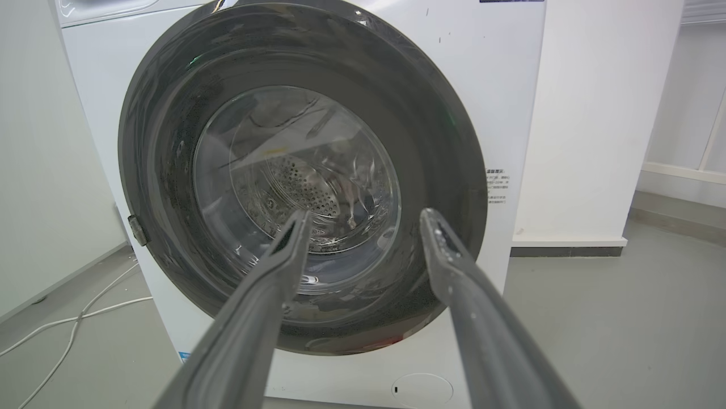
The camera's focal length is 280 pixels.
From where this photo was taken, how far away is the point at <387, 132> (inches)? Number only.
12.7
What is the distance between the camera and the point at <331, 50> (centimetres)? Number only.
29.2
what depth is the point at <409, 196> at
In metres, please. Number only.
0.349
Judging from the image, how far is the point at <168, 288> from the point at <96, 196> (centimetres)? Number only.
91.4
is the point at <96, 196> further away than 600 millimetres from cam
Yes
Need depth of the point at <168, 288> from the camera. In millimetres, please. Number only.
510
